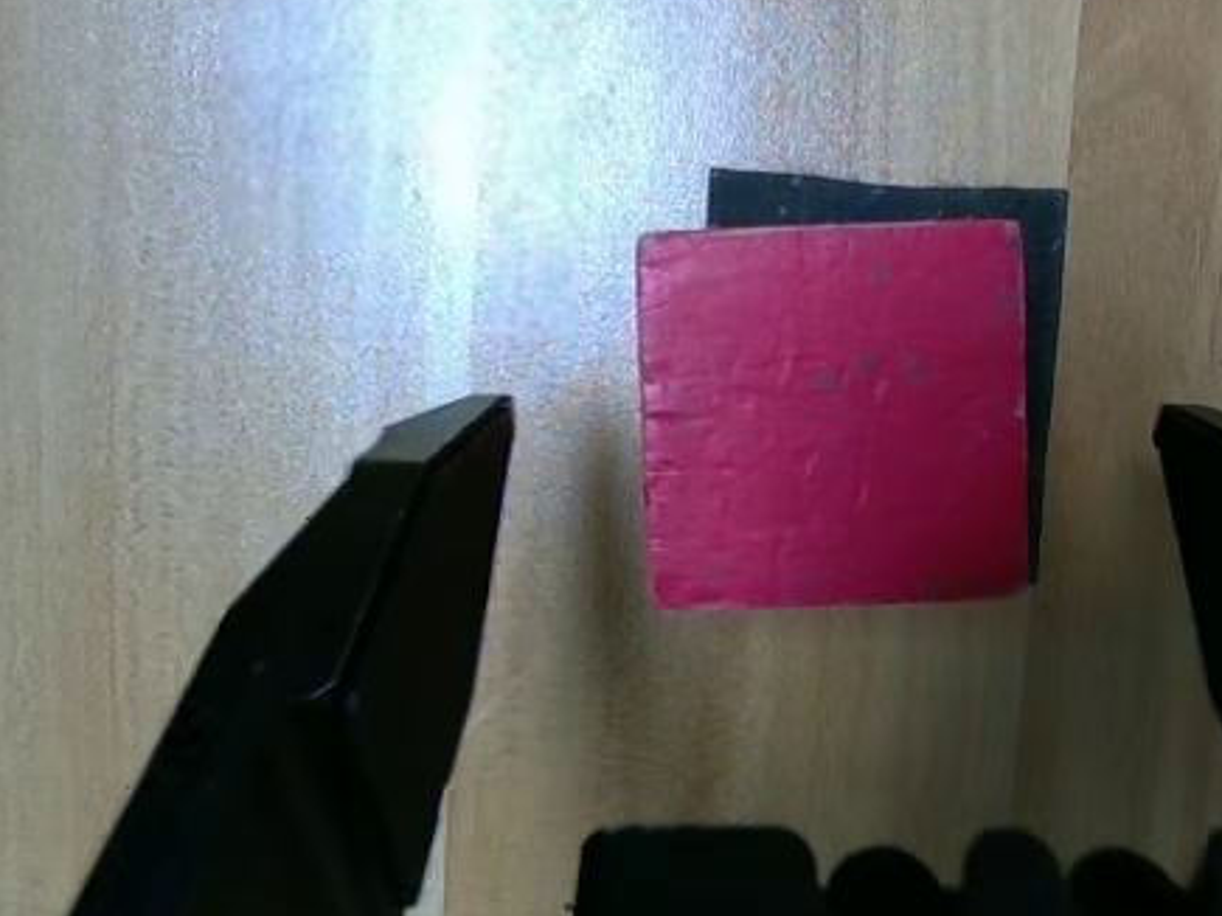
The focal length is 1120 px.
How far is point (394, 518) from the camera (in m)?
0.095
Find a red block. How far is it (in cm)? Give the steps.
Location: (835, 420)
Endpoints: (645, 422), (1024, 409)
Span in the image = sqrt((1024 - 645)**2 + (422 - 409)**2) = 379 px
Physical span ~ 4.0 cm
Depth = focal length * physical span / span in the image = 1120 * 4.0 / 379 = 11.8 cm
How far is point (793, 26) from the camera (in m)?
0.153
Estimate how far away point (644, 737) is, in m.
0.162
